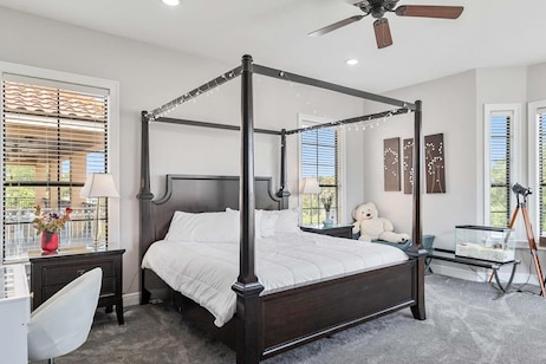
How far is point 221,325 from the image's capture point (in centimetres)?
234

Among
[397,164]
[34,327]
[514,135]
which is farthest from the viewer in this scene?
[397,164]

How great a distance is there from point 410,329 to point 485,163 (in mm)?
2871

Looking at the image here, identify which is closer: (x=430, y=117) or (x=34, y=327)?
(x=34, y=327)

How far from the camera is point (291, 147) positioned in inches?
216

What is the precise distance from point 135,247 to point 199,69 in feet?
7.48

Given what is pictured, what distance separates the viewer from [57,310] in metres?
1.97

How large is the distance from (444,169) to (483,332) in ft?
9.22

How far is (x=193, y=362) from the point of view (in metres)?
2.66

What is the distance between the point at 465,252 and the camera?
15.1 feet

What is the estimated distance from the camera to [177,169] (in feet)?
14.5

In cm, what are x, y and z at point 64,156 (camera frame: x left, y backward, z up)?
(209, -379, 24)

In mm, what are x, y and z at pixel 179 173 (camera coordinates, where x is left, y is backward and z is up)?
(1117, -4435, 96)

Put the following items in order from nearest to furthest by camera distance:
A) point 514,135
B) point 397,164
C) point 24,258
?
point 24,258 → point 514,135 → point 397,164

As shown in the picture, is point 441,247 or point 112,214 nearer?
point 112,214

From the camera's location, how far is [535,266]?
14.2 feet

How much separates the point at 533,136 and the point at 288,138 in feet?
10.8

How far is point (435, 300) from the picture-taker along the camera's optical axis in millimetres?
4005

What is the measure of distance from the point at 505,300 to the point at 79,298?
4.26m

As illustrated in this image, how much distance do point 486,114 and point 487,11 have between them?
1.92m

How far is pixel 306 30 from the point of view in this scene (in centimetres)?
386

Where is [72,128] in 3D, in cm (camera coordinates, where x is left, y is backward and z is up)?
(202, -384, 53)

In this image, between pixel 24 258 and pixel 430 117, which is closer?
pixel 24 258
